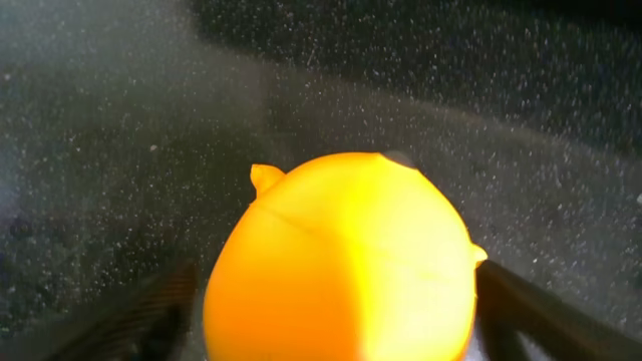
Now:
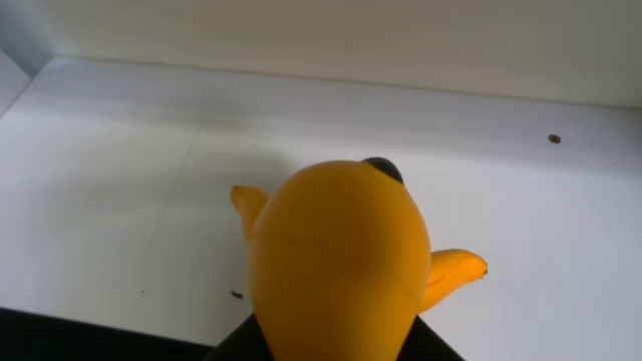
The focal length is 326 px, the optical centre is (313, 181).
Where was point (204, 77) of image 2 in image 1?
out of view
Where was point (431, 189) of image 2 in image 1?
out of view
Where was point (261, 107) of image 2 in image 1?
out of view
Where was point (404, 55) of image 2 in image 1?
out of view
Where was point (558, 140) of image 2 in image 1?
out of view
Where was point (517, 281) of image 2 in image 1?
out of view
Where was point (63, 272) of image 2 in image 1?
out of view
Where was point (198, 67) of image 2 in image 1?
out of view
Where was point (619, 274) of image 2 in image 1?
out of view
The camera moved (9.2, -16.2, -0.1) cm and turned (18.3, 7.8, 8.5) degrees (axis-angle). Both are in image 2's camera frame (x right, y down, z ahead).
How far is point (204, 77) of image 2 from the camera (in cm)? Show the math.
Match in image 1: out of view, so can't triangulate
Estimated depth ≈ 26.1 cm
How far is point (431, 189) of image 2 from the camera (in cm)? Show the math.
Match in image 1: out of view, so can't triangulate
Estimated depth ≈ 20.2 cm
